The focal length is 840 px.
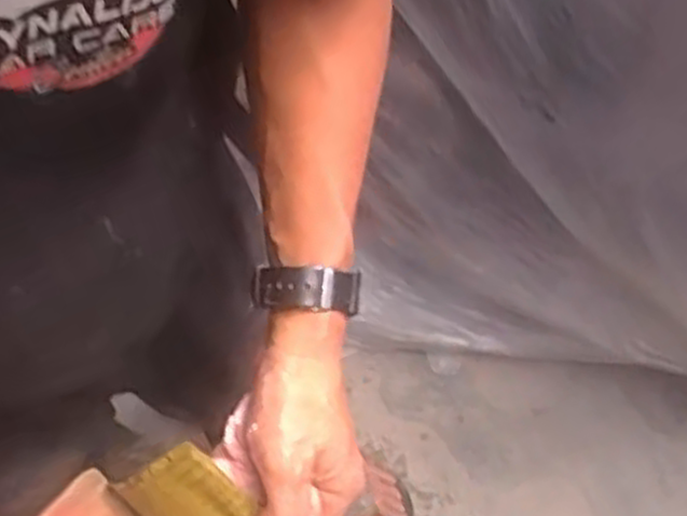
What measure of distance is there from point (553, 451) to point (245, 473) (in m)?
0.944

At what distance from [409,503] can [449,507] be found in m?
0.063

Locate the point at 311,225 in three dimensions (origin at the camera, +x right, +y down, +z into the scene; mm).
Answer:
(-16, -16, 444)

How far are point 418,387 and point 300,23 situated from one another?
96.1 cm

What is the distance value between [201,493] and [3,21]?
26.4cm

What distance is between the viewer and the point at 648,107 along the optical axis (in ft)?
2.574

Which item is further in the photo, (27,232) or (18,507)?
(18,507)

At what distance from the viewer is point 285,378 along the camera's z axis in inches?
17.15

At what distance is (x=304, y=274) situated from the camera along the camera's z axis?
0.444 metres

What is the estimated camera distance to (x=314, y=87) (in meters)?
0.436

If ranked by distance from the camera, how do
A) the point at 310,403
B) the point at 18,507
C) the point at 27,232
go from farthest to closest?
the point at 18,507
the point at 310,403
the point at 27,232

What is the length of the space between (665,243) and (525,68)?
252 mm

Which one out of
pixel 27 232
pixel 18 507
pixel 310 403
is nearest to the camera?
pixel 27 232

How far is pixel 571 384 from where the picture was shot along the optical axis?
1330 millimetres

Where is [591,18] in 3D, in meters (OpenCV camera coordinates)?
(0.219, -0.207, 0.752)

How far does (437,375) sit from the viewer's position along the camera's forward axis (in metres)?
1.336

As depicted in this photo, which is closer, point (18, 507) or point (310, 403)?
point (310, 403)

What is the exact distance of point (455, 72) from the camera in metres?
0.878

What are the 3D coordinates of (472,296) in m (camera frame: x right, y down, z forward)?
(0.191, 0.059, 1.221)

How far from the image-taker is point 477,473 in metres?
1.279

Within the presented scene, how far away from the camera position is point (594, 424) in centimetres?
130.3

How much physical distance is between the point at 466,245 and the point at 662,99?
38.6 centimetres
